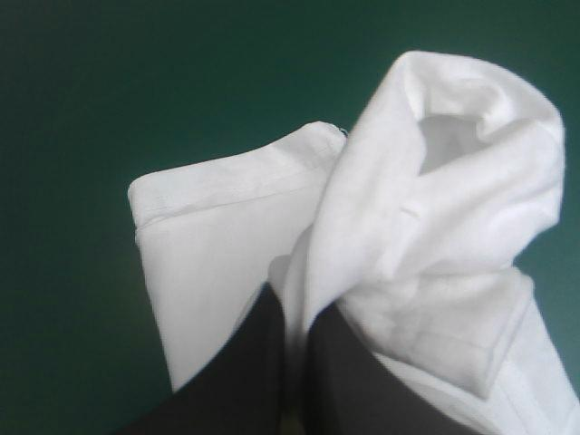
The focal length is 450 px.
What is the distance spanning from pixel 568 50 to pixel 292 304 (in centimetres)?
24.9

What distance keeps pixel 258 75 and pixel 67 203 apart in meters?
0.139

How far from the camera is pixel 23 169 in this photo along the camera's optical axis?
282mm

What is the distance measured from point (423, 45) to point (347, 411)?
257mm

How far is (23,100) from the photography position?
30.2 centimetres

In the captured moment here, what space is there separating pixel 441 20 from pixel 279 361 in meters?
0.264

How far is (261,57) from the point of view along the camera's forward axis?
0.952 feet

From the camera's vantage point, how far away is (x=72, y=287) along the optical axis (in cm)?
24.5

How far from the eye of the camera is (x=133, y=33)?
31.2 centimetres

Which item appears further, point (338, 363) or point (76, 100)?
point (76, 100)

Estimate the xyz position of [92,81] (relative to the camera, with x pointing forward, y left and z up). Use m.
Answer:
(0.300, 0.130, 0.077)

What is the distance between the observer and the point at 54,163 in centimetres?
27.8

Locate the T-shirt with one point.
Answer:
(435,209)

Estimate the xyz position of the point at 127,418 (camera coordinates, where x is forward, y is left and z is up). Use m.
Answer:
(0.216, 0.077, -0.106)

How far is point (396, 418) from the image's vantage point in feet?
0.207

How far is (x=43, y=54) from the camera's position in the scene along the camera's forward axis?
317 mm

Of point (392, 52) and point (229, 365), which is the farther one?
point (392, 52)
